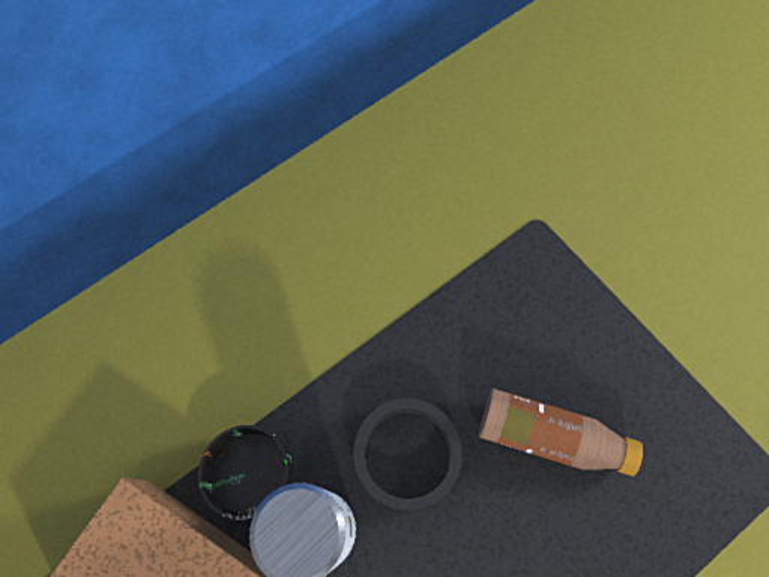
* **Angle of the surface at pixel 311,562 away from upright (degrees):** 90°
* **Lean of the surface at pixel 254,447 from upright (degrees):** 90°
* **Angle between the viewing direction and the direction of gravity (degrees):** 21°
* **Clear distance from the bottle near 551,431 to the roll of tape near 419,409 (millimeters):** 18 mm
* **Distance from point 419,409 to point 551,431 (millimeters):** 114 mm
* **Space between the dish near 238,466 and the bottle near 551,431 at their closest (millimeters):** 166 mm
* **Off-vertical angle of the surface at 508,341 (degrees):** 90°
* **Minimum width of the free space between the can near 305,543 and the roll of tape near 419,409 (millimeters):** 21 mm
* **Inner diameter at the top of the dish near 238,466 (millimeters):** 71 mm
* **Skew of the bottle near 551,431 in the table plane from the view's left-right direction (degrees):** 17°
